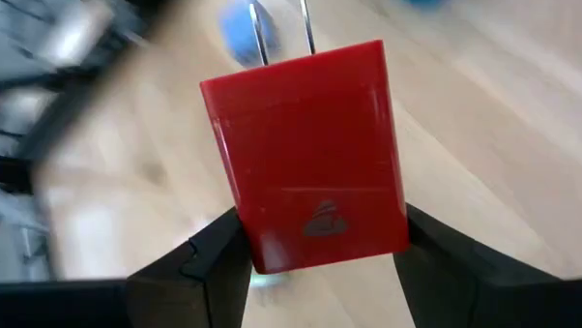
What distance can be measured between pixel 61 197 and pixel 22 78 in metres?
0.175

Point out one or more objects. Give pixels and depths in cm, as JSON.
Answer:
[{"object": "red block", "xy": [305, 153], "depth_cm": 7.6}]

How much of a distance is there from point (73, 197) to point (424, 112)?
1.588ft

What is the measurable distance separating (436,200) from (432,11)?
0.159m

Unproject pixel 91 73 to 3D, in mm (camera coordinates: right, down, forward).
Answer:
(-291, -133, 458)

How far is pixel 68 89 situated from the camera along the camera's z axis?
48.8 cm

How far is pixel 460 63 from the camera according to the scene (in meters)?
0.241

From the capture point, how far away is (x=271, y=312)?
0.911 ft

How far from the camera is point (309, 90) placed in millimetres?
71

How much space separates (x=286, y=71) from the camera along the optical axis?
0.070m

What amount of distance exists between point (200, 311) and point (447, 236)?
58 mm

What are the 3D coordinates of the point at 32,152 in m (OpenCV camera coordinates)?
(-0.420, -0.019, 0.513)

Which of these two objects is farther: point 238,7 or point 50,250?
point 50,250

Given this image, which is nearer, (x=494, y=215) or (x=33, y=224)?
(x=494, y=215)

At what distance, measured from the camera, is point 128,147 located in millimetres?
423

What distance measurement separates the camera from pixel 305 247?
8.2 cm

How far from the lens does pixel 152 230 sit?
0.370 metres

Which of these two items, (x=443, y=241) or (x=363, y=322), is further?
(x=363, y=322)
